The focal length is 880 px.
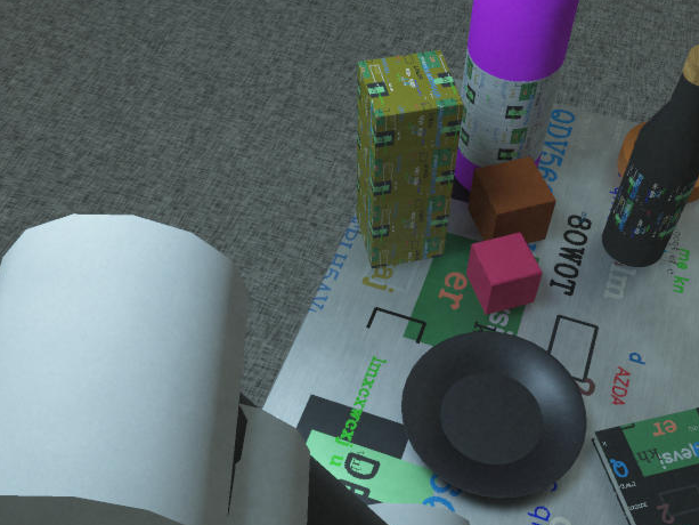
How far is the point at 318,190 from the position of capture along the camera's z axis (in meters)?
2.128

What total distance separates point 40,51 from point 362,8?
35.63 inches

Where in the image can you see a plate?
(494, 414)

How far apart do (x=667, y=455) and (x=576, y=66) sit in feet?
6.067

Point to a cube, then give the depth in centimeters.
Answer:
[503,273], 78.1 centimeters

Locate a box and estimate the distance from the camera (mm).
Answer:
[406, 155], 727 mm

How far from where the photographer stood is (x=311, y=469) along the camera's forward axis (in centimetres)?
39.6

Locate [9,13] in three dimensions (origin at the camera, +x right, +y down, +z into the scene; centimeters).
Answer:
(-97.2, -71.3, 253.3)

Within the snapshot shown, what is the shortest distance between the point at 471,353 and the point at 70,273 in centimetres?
51.7

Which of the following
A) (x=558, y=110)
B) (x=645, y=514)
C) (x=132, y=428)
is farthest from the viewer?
(x=558, y=110)

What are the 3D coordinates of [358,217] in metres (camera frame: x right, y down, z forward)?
(0.009, -0.044, 0.869)

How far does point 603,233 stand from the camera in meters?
0.859

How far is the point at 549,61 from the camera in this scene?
76.1 cm

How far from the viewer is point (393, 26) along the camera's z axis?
2.495 meters

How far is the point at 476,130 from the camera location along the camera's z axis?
2.750ft

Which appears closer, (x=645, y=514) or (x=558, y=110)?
(x=645, y=514)

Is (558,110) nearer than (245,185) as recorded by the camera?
Yes

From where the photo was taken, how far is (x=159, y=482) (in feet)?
0.894

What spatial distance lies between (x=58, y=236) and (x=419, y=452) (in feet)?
1.497

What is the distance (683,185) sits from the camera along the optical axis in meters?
0.753
